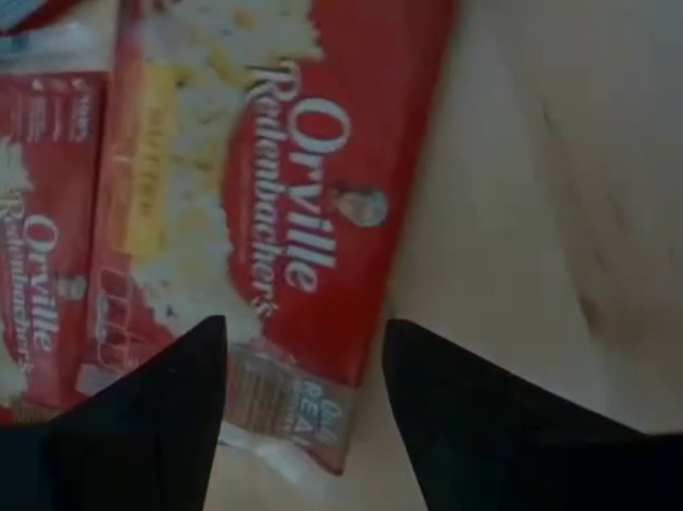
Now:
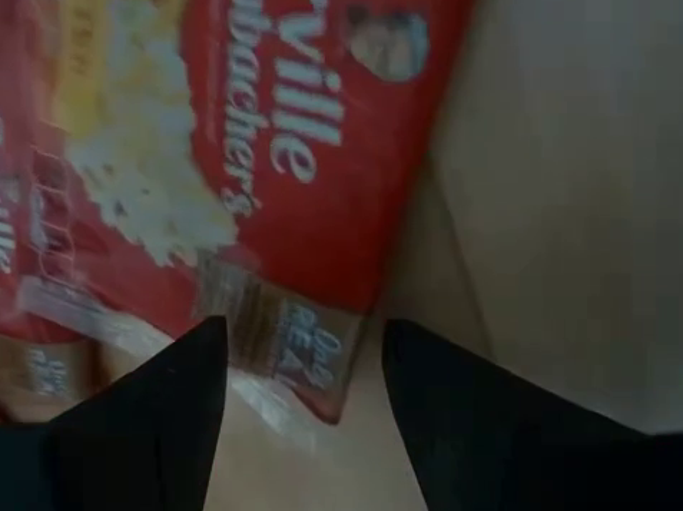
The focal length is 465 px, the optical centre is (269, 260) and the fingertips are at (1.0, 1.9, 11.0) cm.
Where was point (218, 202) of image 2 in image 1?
[247, 306]
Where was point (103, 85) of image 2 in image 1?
[163, 224]
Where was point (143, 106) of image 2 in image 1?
[189, 239]
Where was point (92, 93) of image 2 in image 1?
[155, 231]
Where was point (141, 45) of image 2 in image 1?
[191, 198]
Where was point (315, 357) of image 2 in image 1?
[322, 421]
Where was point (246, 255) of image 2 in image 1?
[268, 345]
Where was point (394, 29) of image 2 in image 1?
[365, 195]
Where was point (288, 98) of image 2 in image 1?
[297, 236]
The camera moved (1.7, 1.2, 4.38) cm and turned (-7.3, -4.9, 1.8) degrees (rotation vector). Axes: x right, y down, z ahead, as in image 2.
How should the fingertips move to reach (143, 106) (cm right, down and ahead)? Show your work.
In image 1: (189, 239)
Lens distortion: small
Corrected for the turn = (189, 239) rotated by (7.3, 4.9, -1.8) degrees = (227, 181)
Parallax in x = 227 - 143 = 84 px
Pixels from centre = 227 - 269 = -42 px
Depth = (focal length * move right - pixels from centre * move ahead) / parallax = (465 * 1.7 - (-42) * 4.38) / 84 = (790.5 - (-183.96)) / 84 = 974.46 / 84 = 11.6 cm
Right of the camera = (x - centre x) * depth / focal length = (143 - 269) * 11.6 / 465 = -3.1 cm
Down from the camera = (y - centre y) * depth / focal length = (106 - 260) * 11.6 / 465 = -3.8 cm
Offset = (right, down, depth) - fingertips = (-3.1, -3.8, 11.6) - (1.0, 1.9, 11.0) = (-4.1, -5.7, 0.6) cm
Between the fingers? no
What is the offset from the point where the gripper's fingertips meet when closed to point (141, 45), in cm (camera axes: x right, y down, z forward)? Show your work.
In image 1: (191, 198)
Lens distortion: small
Corrected for the turn = (191, 198) rotated by (7.3, 4.9, -1.8) degrees = (227, 139)
Parallax in y = 139 - 45 = 94 px
Pixels from centre = 139 - 260 = -121 px
Depth = (focal length * move down - pixels from centre * move ahead) / parallax = (465 * 1.2 - (-121) * 4.38) / 94 = (558 - (-529.98)) / 94 = 1087.98 / 94 = 11.6 cm
Right of the camera = (x - centre x) * depth / focal length = (141 - 269) * 11.6 / 465 = -3.2 cm
Down from the camera = (y - centre y) * depth / focal length = (45 - 260) * 11.6 / 465 = -5.4 cm
Offset = (right, down, depth) - fingertips = (-3.2, -5.4, 11.6) - (1.0, 1.9, 11.0) = (-4.2, -7.3, 0.6) cm
Between the fingers? no
